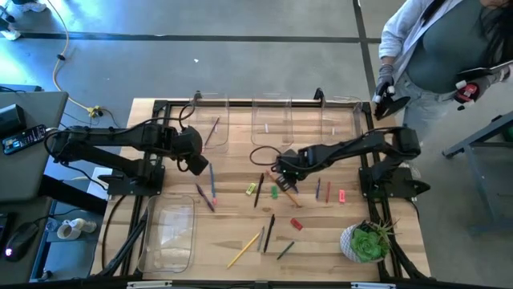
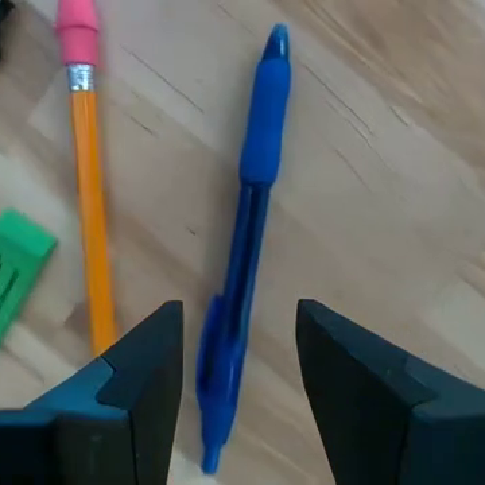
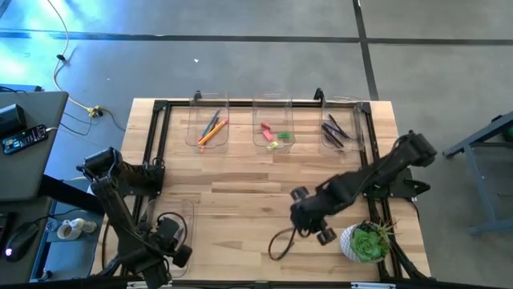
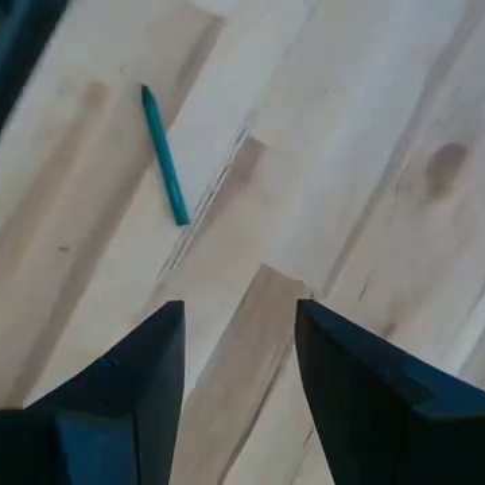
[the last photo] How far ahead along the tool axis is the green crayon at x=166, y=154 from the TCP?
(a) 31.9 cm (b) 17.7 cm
b
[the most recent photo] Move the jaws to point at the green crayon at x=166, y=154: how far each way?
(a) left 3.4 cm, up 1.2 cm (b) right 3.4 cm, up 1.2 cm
a
